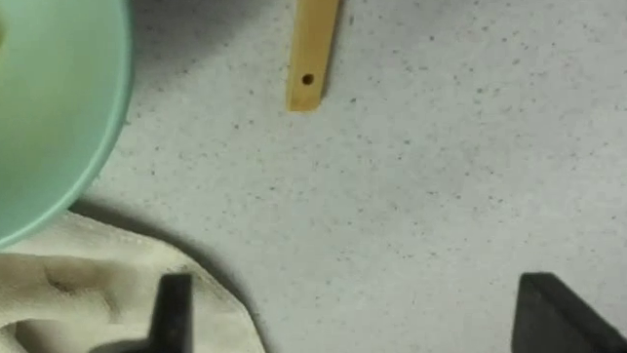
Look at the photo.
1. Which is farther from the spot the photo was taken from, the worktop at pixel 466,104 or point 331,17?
The worktop at pixel 466,104.
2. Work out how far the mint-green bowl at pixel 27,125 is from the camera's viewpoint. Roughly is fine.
23 cm.
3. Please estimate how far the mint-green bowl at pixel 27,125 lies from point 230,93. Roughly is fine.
9 cm.
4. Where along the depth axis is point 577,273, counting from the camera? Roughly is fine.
41 cm.
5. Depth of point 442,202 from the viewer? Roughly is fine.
37 cm.
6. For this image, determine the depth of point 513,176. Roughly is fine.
36 cm.
